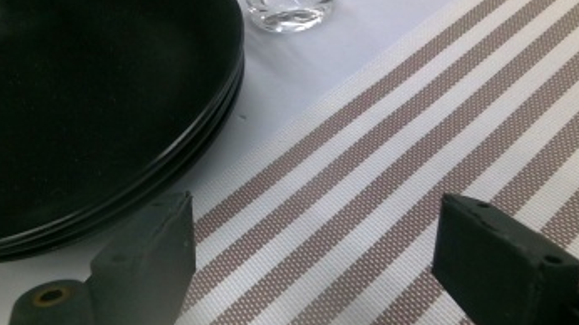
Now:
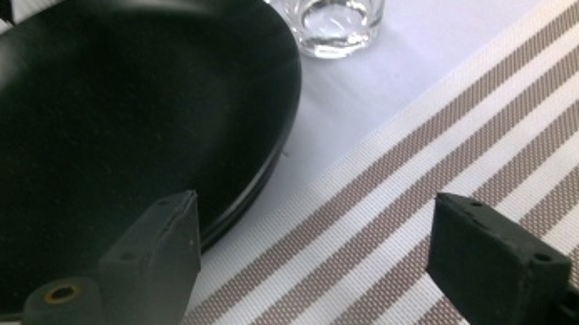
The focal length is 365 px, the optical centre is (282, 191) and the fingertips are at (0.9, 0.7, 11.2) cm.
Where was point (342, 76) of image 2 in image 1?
[298, 47]
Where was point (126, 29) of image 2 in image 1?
[86, 7]
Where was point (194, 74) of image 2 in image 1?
[152, 46]
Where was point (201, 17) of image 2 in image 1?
out of view
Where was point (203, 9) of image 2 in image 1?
out of view
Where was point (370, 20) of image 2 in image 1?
out of view
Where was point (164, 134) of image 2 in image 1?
[119, 97]
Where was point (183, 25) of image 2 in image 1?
[140, 4]
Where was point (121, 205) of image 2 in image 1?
[75, 158]
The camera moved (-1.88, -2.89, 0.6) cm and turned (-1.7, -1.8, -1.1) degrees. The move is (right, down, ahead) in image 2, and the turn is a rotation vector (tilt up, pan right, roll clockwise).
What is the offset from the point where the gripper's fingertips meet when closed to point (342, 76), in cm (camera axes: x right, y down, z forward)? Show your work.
In image 1: (298, 47)
Lens distortion: small
Corrected for the turn = (298, 47) rotated by (1.7, 1.8, 1.1) degrees = (313, 34)
Parallax in y = 34 - 76 = -42 px
Pixels from centre = 34 - 191 = -157 px
Depth = (focal length * move down - pixels from centre * move ahead) / parallax = (365 * (-2.89) - (-157) * 0.6) / (-42) = (-1054.85 - (-94.2)) / (-42) = -960.65 / (-42) = 22.9 cm
Right of the camera = (x - centre x) * depth / focal length = (342 - 282) * 22.9 / 365 = 3.8 cm
Down from the camera = (y - centre y) * depth / focal length = (76 - 191) * 22.9 / 365 = -7.2 cm
From the fingertips = (right, down, depth) - fingertips = (3.8, -7.2, 22.9) - (0.9, 0.7, 11.2) = (2.9, -7.9, 11.7) cm
Between the fingers? no
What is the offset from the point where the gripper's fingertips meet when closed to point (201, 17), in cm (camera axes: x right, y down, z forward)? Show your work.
In image 1: out of view, so can't triangulate
Depth by eye: about 23.1 cm
Right of the camera = (x - centre x) * depth / focal length = (201 - 282) * 23.1 / 365 = -5.1 cm
Down from the camera = (y - centre y) * depth / focal length = (17 - 191) * 23.1 / 365 = -11.0 cm
From the fingertips = (right, down, depth) - fingertips = (-5.1, -11.0, 23.1) - (0.9, 0.7, 11.2) = (-6.0, -11.7, 11.9) cm
Between the fingers? no
